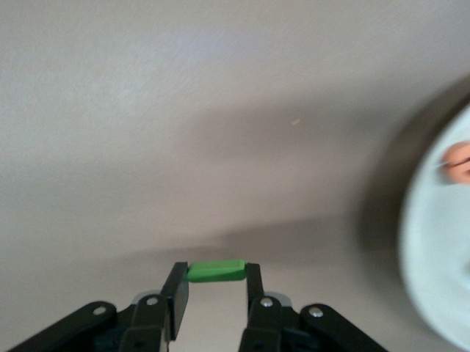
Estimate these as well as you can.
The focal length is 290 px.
Please work out how wide the green letter at pixel [215, 271] is. Measure in centimetres.

1.1 cm

I'd like the real length of the green letter at pixel [215, 271], please.
A: 6.5 cm B: 0.8 cm C: 3.2 cm D: 1.6 cm

C

Find the distance between the orange letter at pixel [458, 161] and the camera.
A: 27.5 cm B: 16.3 cm

B

How far is the orange letter at pixel [458, 161] to the green letter at pixel [215, 271]?
A: 7.7 cm B: 15.2 cm

B

